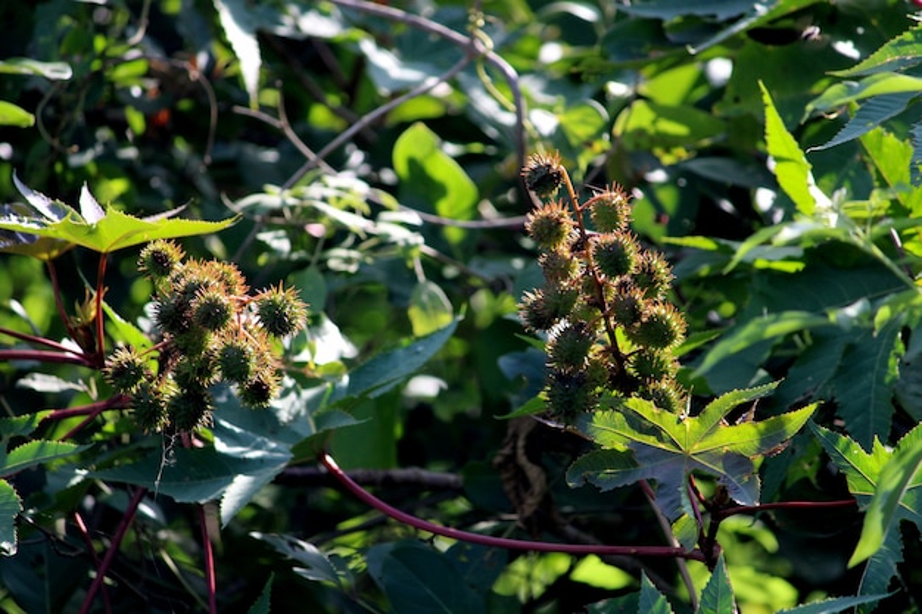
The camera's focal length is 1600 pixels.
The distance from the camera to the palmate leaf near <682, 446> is 68.9 cm.
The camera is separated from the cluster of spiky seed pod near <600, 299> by 68.4 cm.
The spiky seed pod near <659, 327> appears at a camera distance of 67.3 cm.
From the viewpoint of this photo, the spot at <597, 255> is 67.9 cm away.
